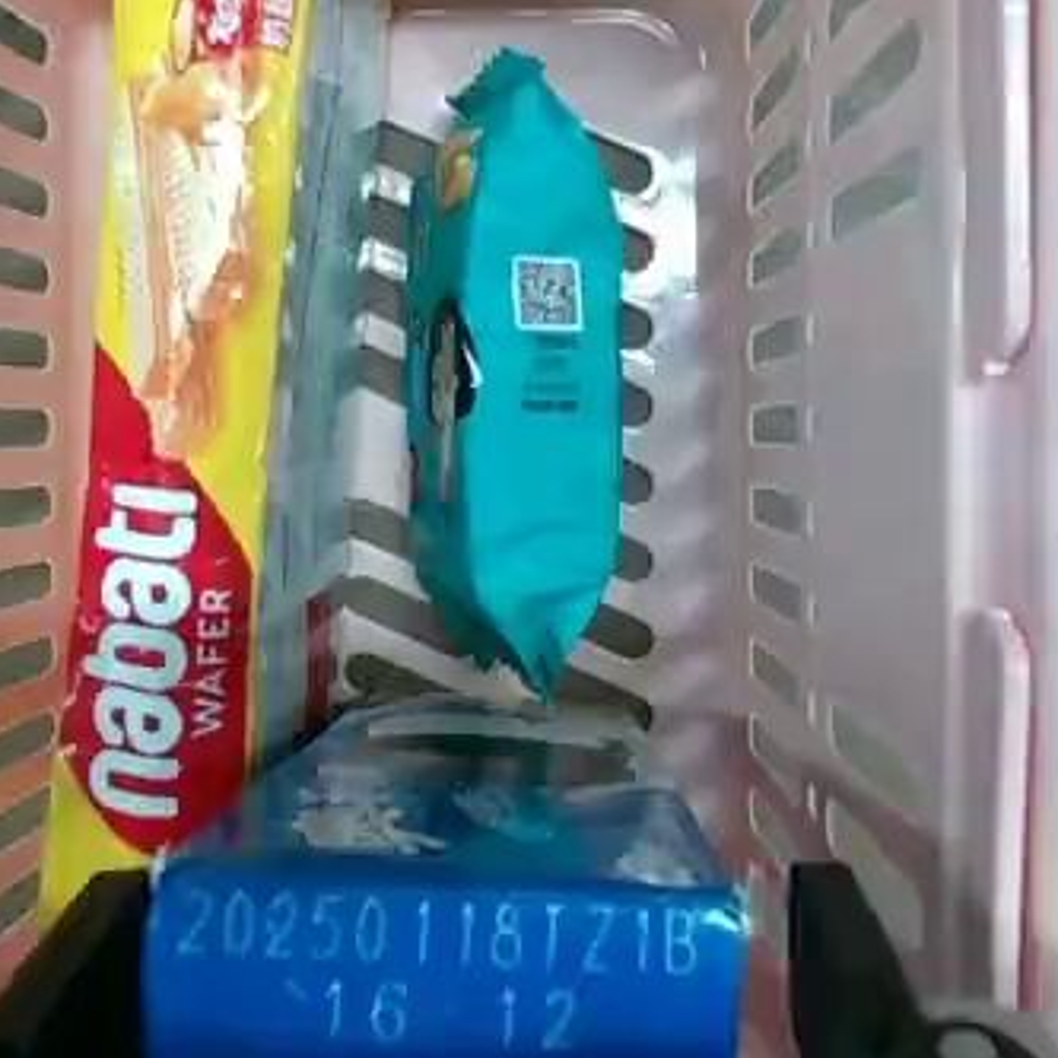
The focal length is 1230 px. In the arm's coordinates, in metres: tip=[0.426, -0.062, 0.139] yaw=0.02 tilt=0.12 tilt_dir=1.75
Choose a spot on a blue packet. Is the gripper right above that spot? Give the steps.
Blue packet: pixel (446, 1011)
Going straight down, the gripper lands at: (484, 887)
Error right in the picture ≈ -0.001 m
Error up in the picture ≈ 0.002 m
Picture right, in the arm's axes = (cos(yaw), sin(yaw)) = (cos(0.02), sin(0.02)) = (1.000, 0.020)
Picture up, in the arm's axes = (-sin(yaw), cos(yaw)) = (-0.020, 1.000)
Move = error right × picture right + error up × picture up = -0.001 × (1.000, 0.020) + 0.002 × (-0.020, 1.000) = (-0.001, 0.002) m
New position = tip + move = (0.426, -0.062) + (-0.001, 0.002) = (0.425, -0.060) m
Distance to move = √((-0.001)² + 0.002²) = 0.002 m
Lined up (within 0.02 m)? 0.002 < 0.02, so yes
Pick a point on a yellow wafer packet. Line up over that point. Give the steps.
Yellow wafer packet: pixel (211, 325)
Going straight down, the gripper lands at: (484, 887)
Error right in the picture ≈ -0.046 m
Error up in the picture ≈ 0.076 m
Picture right, in the arm's axes = (cos(yaw), sin(yaw)) = (cos(0.02), sin(0.02)) = (1.000, 0.020)
Picture up, in the arm's axes = (-sin(yaw), cos(yaw)) = (-0.020, 1.000)
Move = error right × picture right + error up × picture up = -0.046 × (1.000, 0.020) + 0.076 × (-0.020, 1.000) = (-0.048, 0.075) m
New position = tip + move = (0.426, -0.062) + (-0.048, 0.075) = (0.378, 0.013) m
Distance to move = √((-0.048)² + 0.075²) = 0.089 m
Already lined up (within 0.02 m)? 0.089 ≥ 0.02, so no
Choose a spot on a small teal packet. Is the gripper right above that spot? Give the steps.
Small teal packet: pixel (516, 401)
Going straight down, the gripper lands at: (484, 887)
Error right in the picture ≈ -0.001 m
Error up in the picture ≈ 0.066 m
Picture right, in the arm's axes = (cos(yaw), sin(yaw)) = (cos(0.02), sin(0.02)) = (1.000, 0.020)
Picture up, in the arm's axes = (-sin(yaw), cos(yaw)) = (-0.020, 1.000)
Move = error right × picture right + error up × picture up = -0.001 × (1.000, 0.020) + 0.066 × (-0.020, 1.000) = (-0.002, 0.066) m
New position = tip + move = (0.426, -0.062) + (-0.002, 0.066) = (0.424, 0.004) m
Distance to move = √((-0.002)² + 0.066²) = 0.066 m
Lined up (within 0.02 m)? 0.066 ≥ 0.02, so no
